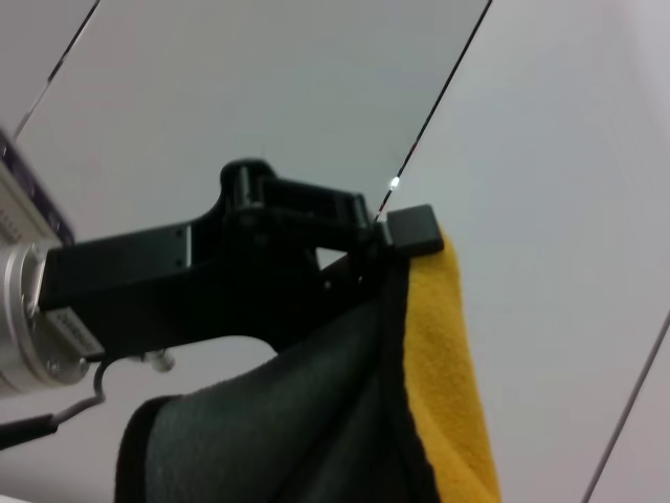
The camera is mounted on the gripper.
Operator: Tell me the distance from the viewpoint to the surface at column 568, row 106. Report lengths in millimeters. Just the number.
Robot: 627
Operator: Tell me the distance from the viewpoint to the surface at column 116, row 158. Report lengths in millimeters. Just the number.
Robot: 621
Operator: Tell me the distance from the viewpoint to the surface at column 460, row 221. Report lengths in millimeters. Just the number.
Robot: 624
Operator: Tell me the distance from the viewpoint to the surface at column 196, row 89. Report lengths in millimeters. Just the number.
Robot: 634
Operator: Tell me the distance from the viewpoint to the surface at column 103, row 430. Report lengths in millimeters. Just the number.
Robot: 649
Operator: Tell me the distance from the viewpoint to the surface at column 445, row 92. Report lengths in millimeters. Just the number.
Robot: 655
